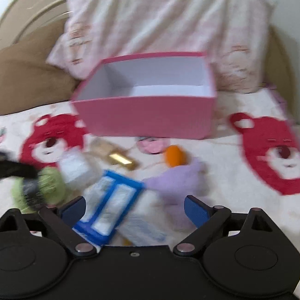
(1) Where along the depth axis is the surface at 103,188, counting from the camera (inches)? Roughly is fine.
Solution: 12 inches, roughly.
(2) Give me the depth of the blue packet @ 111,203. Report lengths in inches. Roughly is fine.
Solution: 11 inches, roughly.
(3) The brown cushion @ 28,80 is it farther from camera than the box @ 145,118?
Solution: yes
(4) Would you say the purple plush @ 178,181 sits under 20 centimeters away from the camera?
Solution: no
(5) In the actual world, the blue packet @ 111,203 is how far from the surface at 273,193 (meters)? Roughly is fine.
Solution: Roughly 0.31 meters in a straight line.
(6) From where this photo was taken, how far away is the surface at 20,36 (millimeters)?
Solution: Approximately 559 millimeters.
